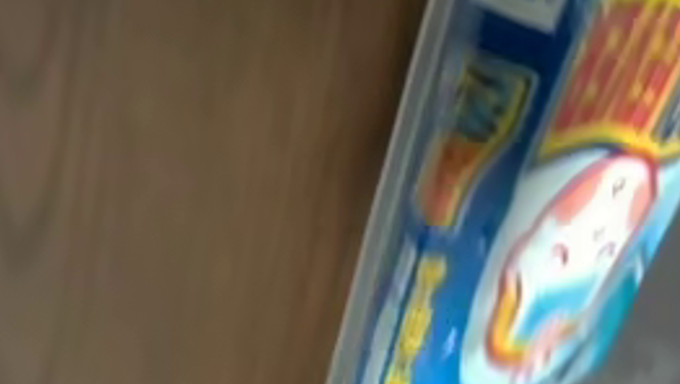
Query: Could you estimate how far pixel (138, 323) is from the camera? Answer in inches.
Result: Roughly 16.2in
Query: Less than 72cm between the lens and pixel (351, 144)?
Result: Yep
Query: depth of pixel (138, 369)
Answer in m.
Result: Roughly 0.425m
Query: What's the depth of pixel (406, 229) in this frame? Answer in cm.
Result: Roughly 16.2cm
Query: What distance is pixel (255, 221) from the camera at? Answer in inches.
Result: Roughly 13.6in
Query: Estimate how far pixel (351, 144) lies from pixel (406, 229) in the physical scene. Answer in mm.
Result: Roughly 145mm
